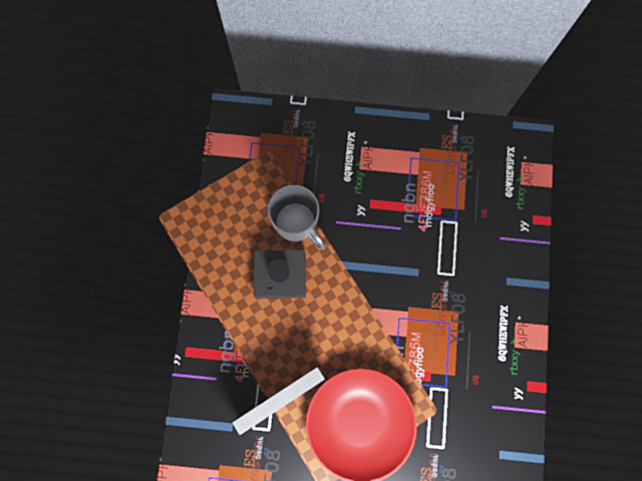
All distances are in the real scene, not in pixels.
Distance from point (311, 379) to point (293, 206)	12 in
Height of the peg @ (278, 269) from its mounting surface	1 in
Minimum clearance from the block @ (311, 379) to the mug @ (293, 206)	8 in
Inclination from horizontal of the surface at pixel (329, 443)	33°
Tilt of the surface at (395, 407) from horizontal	38°
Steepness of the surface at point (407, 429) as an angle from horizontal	51°
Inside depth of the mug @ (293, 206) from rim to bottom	3 in
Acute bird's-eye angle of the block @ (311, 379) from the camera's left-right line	33°
